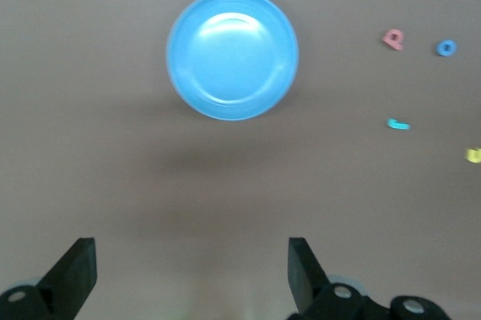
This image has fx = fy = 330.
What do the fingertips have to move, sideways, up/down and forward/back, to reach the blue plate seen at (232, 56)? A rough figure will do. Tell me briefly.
About 39 millimeters right, 133 millimeters up and 365 millimeters forward.

